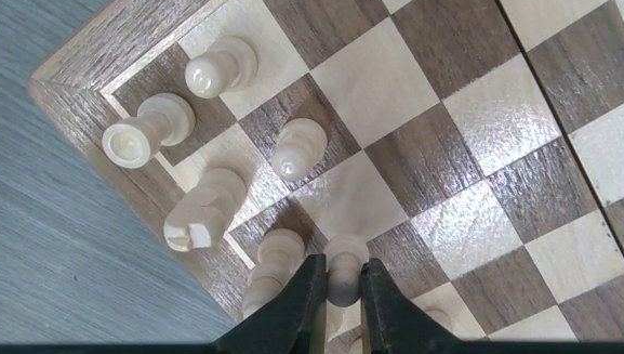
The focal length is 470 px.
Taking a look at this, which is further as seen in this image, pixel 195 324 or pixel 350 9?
pixel 195 324

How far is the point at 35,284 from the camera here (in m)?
0.231

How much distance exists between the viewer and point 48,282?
0.229 m

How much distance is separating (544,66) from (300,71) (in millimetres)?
75

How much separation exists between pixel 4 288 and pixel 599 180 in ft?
0.865

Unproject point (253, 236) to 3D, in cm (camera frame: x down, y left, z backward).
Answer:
(2.2, 2.1, -17.6)

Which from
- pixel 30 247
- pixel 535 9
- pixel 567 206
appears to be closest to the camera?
pixel 535 9

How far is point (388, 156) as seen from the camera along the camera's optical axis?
157 mm

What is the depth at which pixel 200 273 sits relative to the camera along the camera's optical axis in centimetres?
18.6

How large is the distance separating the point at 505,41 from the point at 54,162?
181 mm

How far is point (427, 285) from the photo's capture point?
17.3 centimetres

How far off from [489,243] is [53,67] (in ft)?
0.524

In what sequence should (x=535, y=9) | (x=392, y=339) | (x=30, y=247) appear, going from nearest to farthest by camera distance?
(x=392, y=339), (x=535, y=9), (x=30, y=247)

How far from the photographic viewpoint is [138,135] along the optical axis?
0.437ft

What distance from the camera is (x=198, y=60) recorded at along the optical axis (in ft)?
0.420

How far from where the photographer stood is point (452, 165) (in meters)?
0.155

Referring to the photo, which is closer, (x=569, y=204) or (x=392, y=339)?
(x=392, y=339)

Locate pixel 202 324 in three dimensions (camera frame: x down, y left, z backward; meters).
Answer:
(0.071, 0.052, -0.226)

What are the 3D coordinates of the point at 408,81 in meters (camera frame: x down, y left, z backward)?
(-0.030, -0.030, -0.147)

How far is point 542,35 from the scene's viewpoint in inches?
5.36

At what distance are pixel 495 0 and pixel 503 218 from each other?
7.1cm

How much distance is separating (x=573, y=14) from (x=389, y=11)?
5.4 centimetres

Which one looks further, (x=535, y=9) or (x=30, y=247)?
(x=30, y=247)
